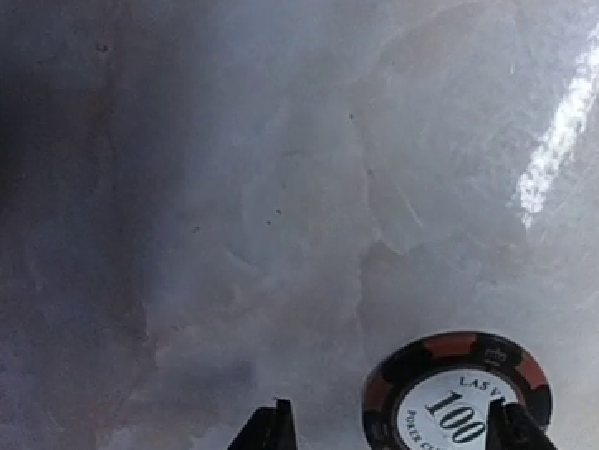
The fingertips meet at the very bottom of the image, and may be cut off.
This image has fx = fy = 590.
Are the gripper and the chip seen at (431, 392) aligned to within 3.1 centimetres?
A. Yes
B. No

A. Yes

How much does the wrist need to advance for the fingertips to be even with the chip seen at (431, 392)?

0.6 inches.

